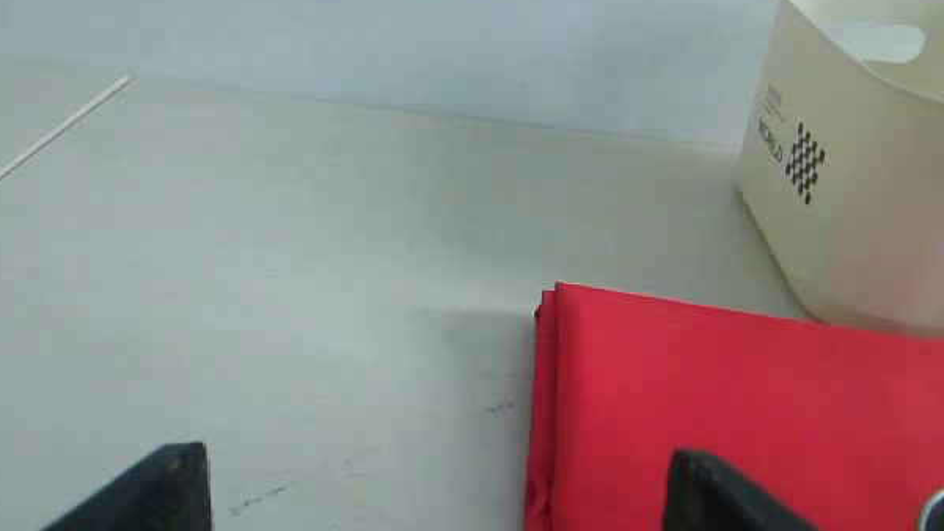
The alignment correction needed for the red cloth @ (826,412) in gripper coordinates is 7 in right and 4 in down.
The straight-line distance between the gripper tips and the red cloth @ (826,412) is 12 in.
